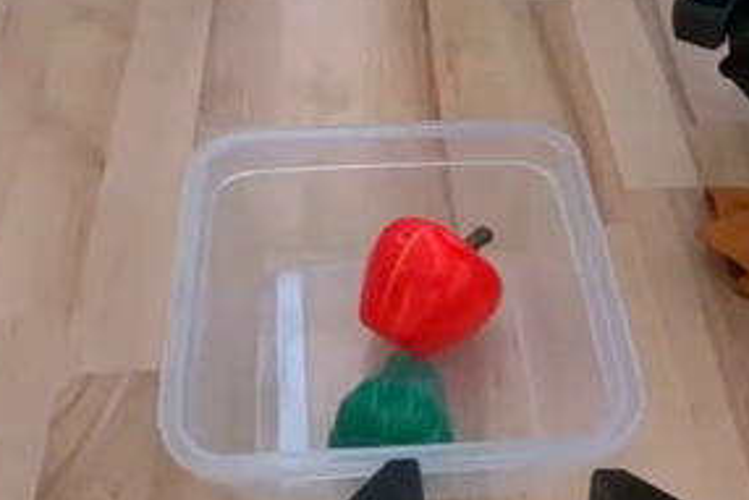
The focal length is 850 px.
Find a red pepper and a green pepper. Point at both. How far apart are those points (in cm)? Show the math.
Red pepper: pixel (430, 276), depth ≈ 35.3 cm
Green pepper: pixel (388, 414), depth ≈ 31.7 cm
Gap across the image ≈ 5.7 cm
Depth gap = 35.3 − 31.7 = 3.6 cm
Straight-line distance = √(gap across the image² + depth gap²) = √(5.7² + 3.6²) = 6.7 cm
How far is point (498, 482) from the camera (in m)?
0.319
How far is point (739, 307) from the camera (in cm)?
41.1
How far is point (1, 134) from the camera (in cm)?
47.0
